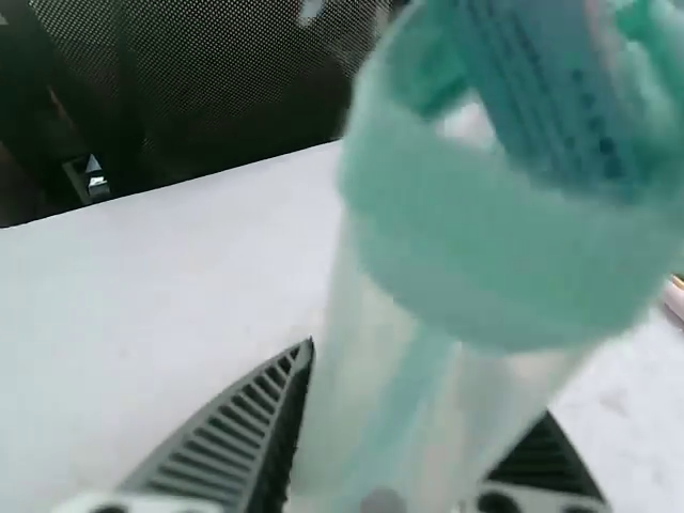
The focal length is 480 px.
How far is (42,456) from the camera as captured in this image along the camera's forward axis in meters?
0.253

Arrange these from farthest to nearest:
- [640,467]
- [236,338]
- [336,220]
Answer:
[336,220], [236,338], [640,467]

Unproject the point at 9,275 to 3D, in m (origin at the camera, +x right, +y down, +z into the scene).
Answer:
(-0.254, 0.013, 0.368)

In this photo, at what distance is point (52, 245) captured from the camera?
15.52 inches

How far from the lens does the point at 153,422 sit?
0.263 m

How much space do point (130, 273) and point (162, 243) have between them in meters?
0.036

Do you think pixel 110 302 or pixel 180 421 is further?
pixel 110 302

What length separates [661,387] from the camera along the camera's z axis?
0.818 ft

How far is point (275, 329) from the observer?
30.5 cm

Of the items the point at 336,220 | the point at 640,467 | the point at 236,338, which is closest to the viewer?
the point at 640,467

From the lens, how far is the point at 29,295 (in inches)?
13.76

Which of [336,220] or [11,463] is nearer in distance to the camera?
[11,463]

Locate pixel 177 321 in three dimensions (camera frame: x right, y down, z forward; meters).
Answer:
(-0.108, 0.041, 0.319)

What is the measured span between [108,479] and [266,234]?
199 millimetres

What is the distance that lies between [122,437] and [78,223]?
0.228m

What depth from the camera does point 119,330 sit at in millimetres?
318

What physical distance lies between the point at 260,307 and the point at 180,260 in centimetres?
8.7

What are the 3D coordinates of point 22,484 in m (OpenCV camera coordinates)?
(-0.161, 0.114, 0.242)

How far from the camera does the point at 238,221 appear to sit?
399mm

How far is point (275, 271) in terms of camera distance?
0.348m

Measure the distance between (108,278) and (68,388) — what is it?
9.6 centimetres

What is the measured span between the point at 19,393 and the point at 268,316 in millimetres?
151

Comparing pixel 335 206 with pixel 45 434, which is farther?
pixel 335 206
